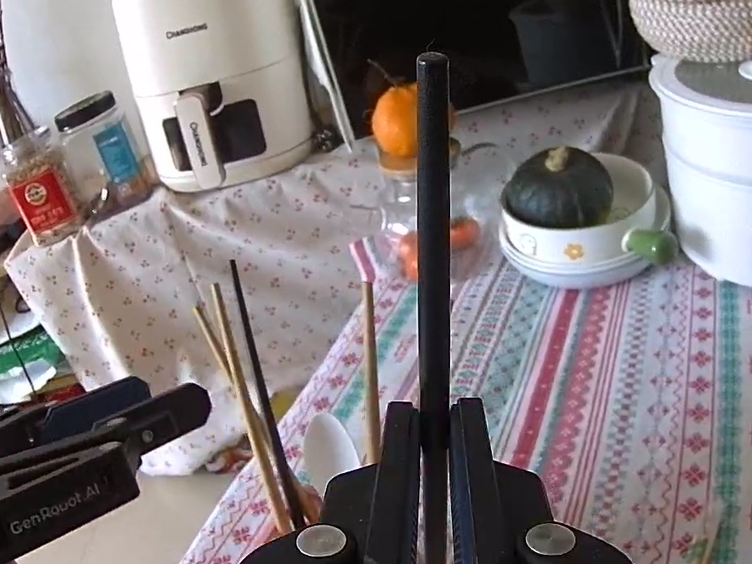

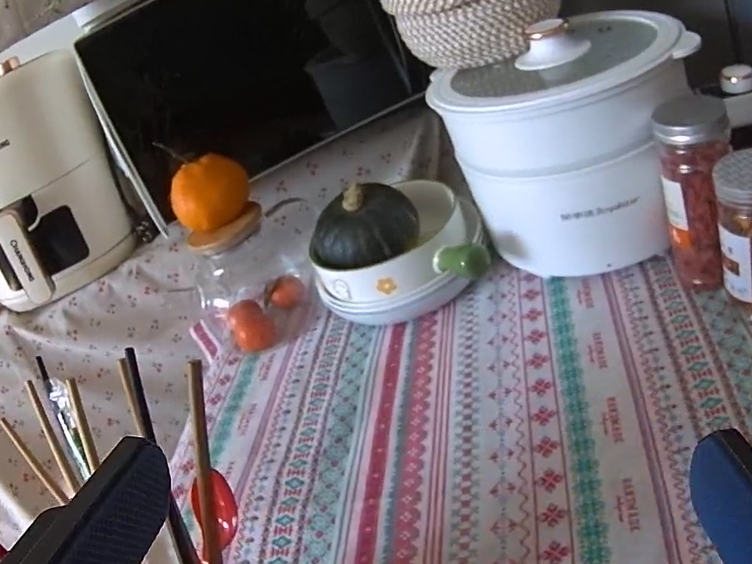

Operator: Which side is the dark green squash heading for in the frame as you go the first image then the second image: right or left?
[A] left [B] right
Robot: [A] left
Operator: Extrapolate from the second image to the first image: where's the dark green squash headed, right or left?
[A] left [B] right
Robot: [B] right
